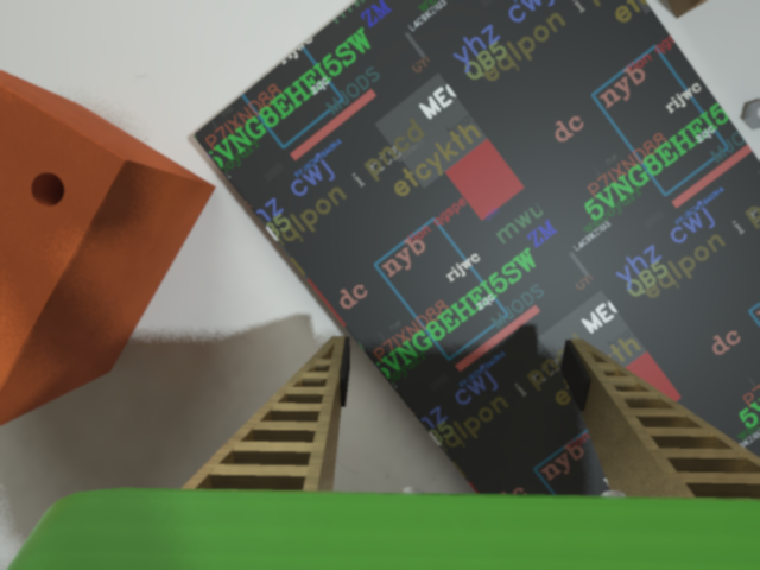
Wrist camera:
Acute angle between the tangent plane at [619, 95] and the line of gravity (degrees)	90
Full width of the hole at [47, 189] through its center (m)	0.008
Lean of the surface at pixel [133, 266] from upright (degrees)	0
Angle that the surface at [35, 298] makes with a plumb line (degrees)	90
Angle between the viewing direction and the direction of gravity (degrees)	5
